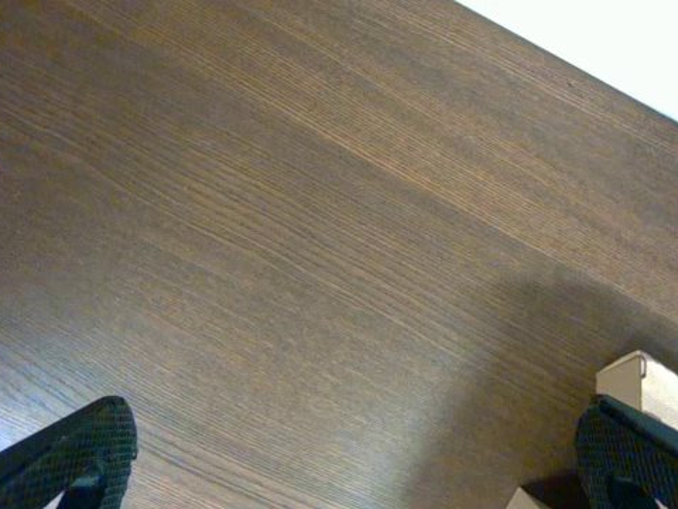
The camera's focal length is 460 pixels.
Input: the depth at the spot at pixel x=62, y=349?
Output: It's 13.7 in away.
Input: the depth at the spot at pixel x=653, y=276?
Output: It's 14.1 in away.
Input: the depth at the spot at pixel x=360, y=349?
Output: It's 13.8 in away.
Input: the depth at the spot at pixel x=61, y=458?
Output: It's 3.0 in away.
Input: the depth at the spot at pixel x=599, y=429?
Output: It's 3.3 in away.
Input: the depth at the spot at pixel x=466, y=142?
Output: It's 14.2 in away.
